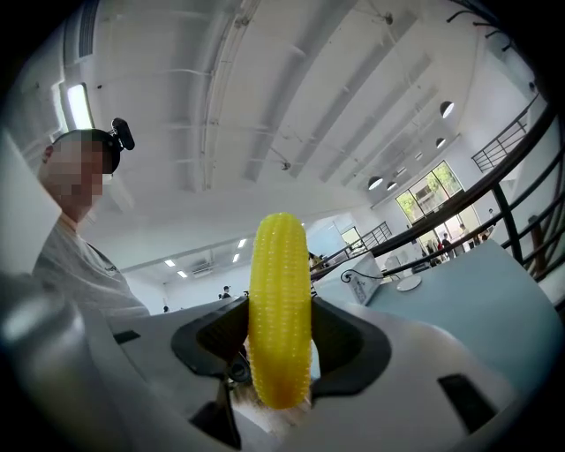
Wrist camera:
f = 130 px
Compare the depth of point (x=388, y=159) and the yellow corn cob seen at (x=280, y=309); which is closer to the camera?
yellow corn cob seen at (x=280, y=309)
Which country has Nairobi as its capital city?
Kenya
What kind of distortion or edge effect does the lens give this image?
It has a fisheye look, with curved lines and dark corners.
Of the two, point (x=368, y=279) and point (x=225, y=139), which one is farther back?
point (x=225, y=139)
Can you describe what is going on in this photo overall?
A gripper with dark jaws holds up an ear of corn in front of a wide-angle camera. Behind it is a large, bright room with a high white ceiling, dark curved railings and big windows. A person wearing a cap with a device on it stands at the left, with the face blurred out.
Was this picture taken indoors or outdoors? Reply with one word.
Indoors
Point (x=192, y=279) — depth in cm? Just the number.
529
